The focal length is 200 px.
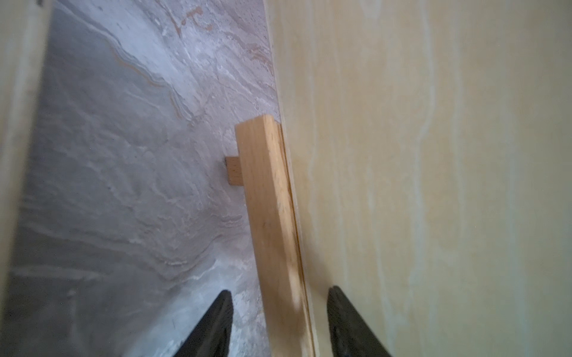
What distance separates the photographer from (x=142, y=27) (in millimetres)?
103

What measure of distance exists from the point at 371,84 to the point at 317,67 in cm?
2.2

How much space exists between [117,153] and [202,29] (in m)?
0.09

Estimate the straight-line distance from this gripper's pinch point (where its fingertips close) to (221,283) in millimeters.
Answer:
45

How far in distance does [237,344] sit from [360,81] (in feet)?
0.50

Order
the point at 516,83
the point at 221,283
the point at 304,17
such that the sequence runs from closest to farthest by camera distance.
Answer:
the point at 516,83, the point at 304,17, the point at 221,283

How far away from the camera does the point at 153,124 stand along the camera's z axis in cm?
10.2

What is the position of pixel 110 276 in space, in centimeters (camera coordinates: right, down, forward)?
(-7.0, 3.6, 8.3)

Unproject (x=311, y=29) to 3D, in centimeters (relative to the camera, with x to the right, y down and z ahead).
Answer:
(1.2, -5.6, 7.8)

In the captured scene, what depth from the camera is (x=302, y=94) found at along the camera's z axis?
0.08 m

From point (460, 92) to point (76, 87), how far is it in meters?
0.14

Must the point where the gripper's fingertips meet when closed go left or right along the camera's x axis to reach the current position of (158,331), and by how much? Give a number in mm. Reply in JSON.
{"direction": "left", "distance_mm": 57}

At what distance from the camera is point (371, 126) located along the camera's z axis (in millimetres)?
77

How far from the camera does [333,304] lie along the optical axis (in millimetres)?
83

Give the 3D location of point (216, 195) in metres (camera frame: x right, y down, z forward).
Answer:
(-0.040, 0.007, 0.125)

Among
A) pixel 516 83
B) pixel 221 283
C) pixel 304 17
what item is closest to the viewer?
pixel 516 83

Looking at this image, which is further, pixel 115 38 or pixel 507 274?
pixel 115 38

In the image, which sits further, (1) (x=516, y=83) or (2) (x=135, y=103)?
(2) (x=135, y=103)

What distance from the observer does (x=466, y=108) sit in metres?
0.06

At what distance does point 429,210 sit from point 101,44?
0.496 ft

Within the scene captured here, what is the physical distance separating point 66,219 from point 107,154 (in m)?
0.03

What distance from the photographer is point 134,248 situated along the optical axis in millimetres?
90

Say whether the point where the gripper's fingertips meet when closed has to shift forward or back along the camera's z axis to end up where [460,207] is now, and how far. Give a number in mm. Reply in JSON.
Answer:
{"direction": "back", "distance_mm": 26}

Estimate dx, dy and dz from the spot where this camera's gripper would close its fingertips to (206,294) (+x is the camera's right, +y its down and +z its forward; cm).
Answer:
(-4.2, 0.9, 1.8)

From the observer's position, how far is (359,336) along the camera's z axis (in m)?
0.06

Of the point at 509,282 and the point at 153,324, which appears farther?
the point at 153,324

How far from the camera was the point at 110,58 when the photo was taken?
91mm
